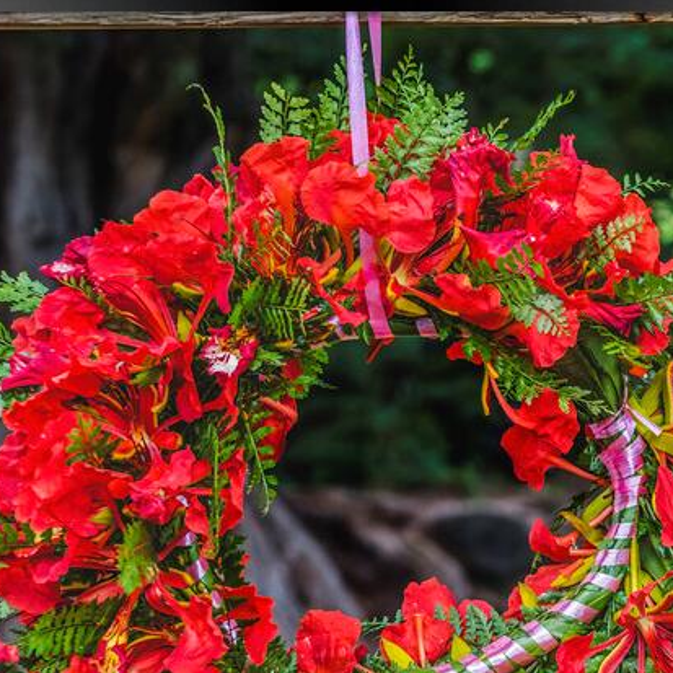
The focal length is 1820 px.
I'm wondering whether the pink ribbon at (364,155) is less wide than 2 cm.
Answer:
yes
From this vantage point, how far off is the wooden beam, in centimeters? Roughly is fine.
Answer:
100
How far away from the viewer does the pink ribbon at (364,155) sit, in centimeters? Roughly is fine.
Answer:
98
